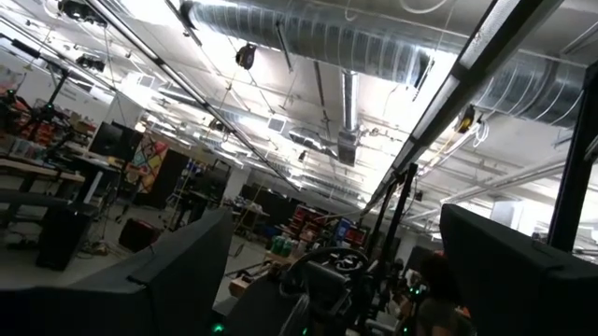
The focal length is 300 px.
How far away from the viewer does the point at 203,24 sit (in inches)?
110.46

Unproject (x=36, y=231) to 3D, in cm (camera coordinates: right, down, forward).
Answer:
(-283.8, 66.2, 321.8)

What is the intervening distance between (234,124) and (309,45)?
3.558 m

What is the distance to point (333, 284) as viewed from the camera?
33.6 cm

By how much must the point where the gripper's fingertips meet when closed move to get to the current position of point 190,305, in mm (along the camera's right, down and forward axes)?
(-38, 15, -34)

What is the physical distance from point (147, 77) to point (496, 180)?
235.58 inches

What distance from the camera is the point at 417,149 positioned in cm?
275.1

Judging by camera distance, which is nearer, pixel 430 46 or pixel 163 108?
pixel 430 46

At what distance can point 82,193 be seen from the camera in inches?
134.11

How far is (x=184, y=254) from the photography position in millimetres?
73

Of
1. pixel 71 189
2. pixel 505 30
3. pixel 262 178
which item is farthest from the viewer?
pixel 262 178

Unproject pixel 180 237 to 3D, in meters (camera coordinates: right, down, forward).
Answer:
(-0.032, 0.018, 0.081)

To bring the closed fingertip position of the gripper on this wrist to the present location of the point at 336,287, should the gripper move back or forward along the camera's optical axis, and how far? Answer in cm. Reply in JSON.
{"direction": "forward", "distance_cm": 22.6}

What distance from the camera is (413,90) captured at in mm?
2588

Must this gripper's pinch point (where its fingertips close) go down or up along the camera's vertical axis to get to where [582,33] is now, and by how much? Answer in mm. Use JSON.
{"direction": "up", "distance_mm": 864}

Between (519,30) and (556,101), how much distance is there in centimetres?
121.2

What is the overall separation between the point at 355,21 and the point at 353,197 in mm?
3901

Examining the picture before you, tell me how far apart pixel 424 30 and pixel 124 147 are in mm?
3920

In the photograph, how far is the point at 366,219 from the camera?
5.535m

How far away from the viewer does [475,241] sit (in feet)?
0.274

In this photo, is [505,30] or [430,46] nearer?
[505,30]

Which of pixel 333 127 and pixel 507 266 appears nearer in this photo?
pixel 507 266

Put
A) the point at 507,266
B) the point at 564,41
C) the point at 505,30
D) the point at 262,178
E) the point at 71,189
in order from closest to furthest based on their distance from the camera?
the point at 507,266 < the point at 505,30 < the point at 564,41 < the point at 71,189 < the point at 262,178

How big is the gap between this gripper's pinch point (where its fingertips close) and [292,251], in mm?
2224

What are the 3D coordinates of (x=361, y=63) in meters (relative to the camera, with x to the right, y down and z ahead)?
(0.495, -0.877, 2.483)

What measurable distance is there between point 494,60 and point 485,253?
1.693m

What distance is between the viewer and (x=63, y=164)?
3.324 metres
